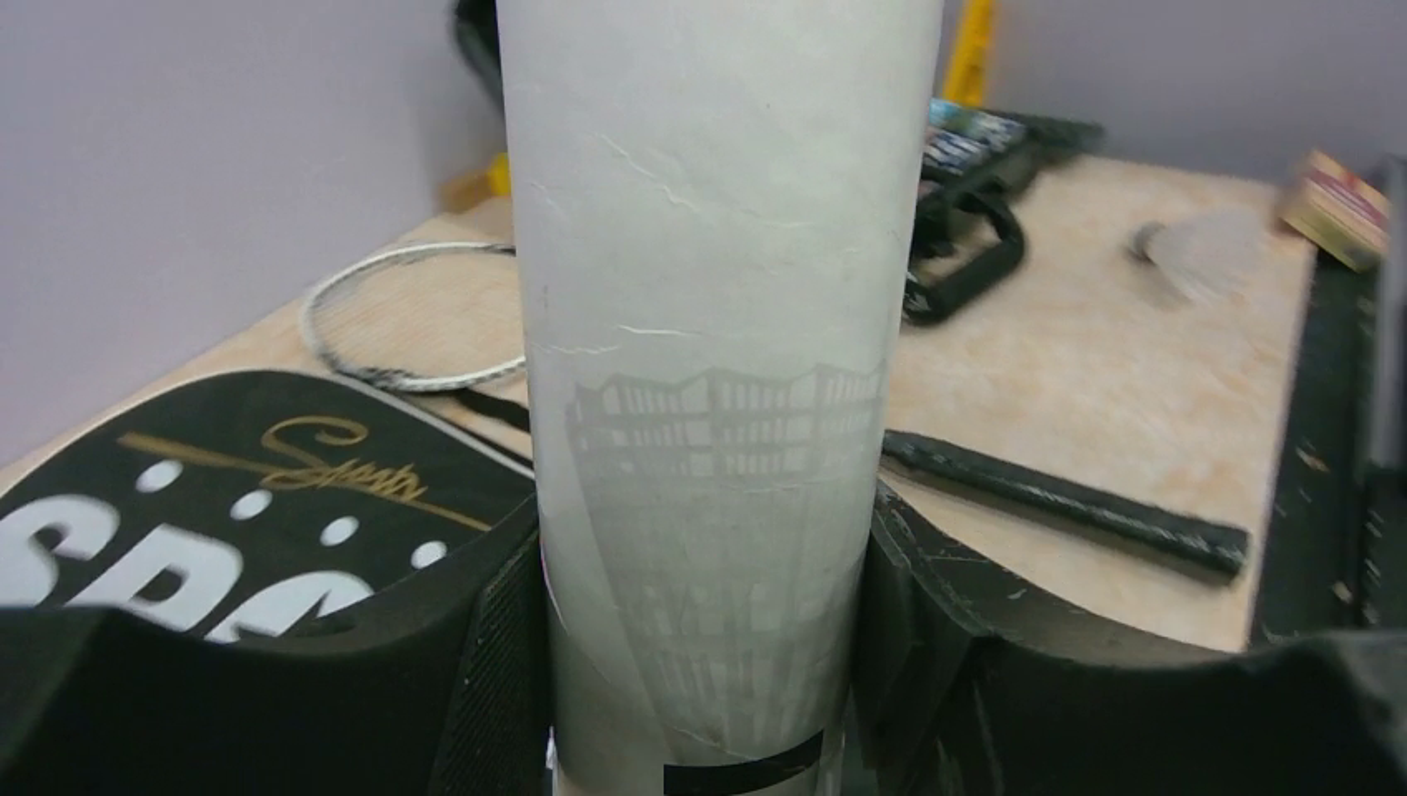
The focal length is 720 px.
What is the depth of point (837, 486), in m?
0.094
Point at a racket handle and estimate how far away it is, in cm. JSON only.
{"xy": [1203, 543], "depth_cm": 33.2}
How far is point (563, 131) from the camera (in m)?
0.079
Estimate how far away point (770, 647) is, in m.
0.097
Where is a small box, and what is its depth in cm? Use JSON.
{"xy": [1331, 206], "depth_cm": 52.8}
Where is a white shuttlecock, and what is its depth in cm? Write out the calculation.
Position in the image: (1203, 249)
Edge pixels: (1193, 218), (1209, 301)
Apparent size = √((1209 − 1193)² + (301 − 218)²) = 85 px
Physical size ≈ 6.3 cm
Depth = focal length × physical size / apparent size = 720 × 6.3 / 85 = 53.4 cm
